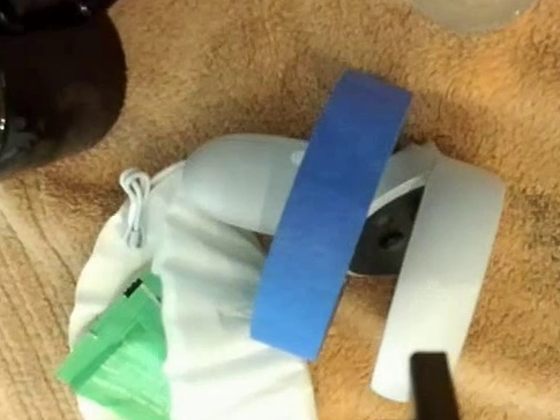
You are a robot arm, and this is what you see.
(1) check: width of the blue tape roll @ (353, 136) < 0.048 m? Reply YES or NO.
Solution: YES
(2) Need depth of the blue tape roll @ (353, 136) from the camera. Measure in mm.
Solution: roughly 297 mm
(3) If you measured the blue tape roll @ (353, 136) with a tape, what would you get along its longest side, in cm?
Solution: roughly 10.6 cm
